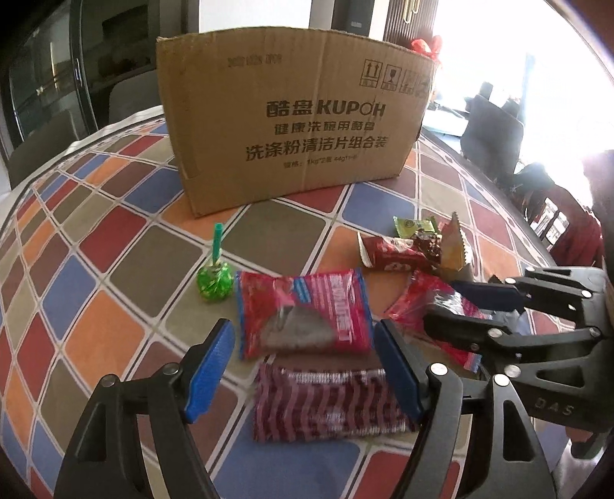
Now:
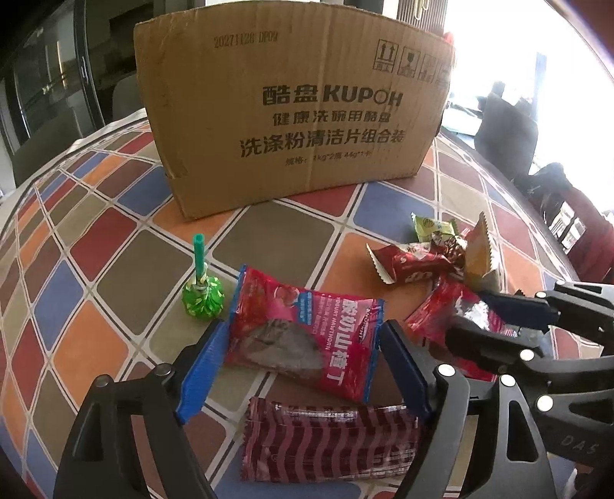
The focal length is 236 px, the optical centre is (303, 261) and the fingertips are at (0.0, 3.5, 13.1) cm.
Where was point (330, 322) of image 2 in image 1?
[325, 296]
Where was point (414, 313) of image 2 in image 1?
[393, 304]
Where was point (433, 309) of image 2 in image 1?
[410, 300]
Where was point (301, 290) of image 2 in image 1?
[296, 278]
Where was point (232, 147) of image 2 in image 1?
[239, 152]
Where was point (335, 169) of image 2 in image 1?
[326, 171]
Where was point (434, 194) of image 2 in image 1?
[415, 192]
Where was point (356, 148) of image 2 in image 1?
[344, 153]
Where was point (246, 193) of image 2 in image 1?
[249, 192]
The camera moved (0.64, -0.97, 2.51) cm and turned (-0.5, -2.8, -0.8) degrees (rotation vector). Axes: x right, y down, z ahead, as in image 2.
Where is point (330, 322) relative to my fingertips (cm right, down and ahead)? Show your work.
Match in image 1: (325, 296)
Lens distortion: small
With the camera's turn undone = (325, 296) rotated by (0.5, 2.8, 0.8) degrees = (336, 294)
Disparity in y = 294 - 322 = -28 px
Pixels from centre = 294 - 261 = 33 px
Depth = (focal length * move down - pixels from centre * move ahead) / disparity = (236 * (-0.97) - 33 * 2.51) / (-28) = (-228.92 - 82.83) / (-28) = -311.75 / (-28) = 11.1 cm
Right of the camera = (x - centre x) * depth / focal length = (330 - 303) * 11.1 / 236 = 1.3 cm
Down from the camera = (y - centre y) * depth / focal length = (322 - 261) * 11.1 / 236 = 2.9 cm
From the fingertips = (right, down, depth) - fingertips = (1.3, 2.9, 11.1) - (0.0, 3.5, 13.1) = (1.3, -0.6, -2.0) cm
Between the fingers? maybe
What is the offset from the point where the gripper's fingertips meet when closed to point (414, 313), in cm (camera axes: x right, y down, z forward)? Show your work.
Match in image 1: (393, 304)
Lens distortion: too large to triangulate
Depth: about 11.5 cm
Right of the camera: about 5.9 cm
Down from the camera: about 2.8 cm
From the fingertips = (right, down, depth) - fingertips = (5.9, 2.8, 11.5) - (0.0, 3.5, 13.1) = (5.9, -0.7, -1.6) cm
Between the fingers? no
